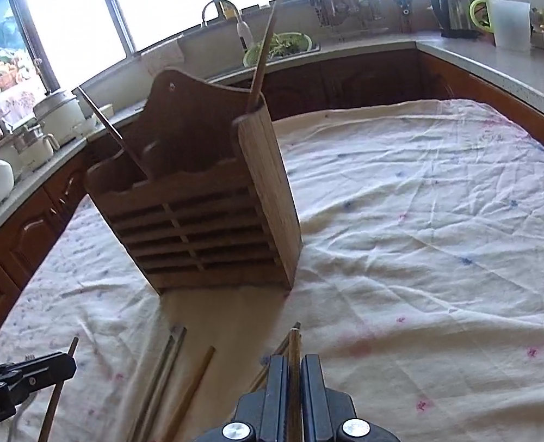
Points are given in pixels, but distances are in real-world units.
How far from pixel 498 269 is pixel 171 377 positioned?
0.265 metres

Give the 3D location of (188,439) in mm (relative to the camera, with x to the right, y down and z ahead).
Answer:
(-57, 138, 179)

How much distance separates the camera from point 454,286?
216mm

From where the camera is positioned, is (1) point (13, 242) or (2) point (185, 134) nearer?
(2) point (185, 134)

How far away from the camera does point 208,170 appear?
21.9 cm

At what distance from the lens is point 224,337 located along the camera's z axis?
0.245 m

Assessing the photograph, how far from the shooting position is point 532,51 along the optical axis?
2.176 ft

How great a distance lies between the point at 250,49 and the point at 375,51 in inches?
23.65

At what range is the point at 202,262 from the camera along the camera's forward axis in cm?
27.3

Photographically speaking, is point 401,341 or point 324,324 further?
point 324,324

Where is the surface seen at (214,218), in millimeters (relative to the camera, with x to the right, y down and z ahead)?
(-42, -2, 242)

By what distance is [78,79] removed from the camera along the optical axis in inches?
75.53

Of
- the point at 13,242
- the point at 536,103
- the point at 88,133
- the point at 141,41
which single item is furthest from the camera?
the point at 141,41

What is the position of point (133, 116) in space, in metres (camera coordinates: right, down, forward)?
(-0.584, -0.463, 1.298)

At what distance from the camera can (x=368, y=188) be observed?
354 mm

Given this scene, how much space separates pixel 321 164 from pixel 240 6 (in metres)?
1.559

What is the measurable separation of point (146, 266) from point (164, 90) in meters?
0.158

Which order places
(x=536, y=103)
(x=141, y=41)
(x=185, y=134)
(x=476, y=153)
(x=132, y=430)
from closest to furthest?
(x=132, y=430) → (x=185, y=134) → (x=476, y=153) → (x=536, y=103) → (x=141, y=41)

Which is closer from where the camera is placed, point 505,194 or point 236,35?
point 505,194

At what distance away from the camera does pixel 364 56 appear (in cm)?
107.0

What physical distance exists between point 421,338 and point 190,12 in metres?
2.072

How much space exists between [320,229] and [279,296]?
0.085m

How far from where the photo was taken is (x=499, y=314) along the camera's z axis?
182 millimetres
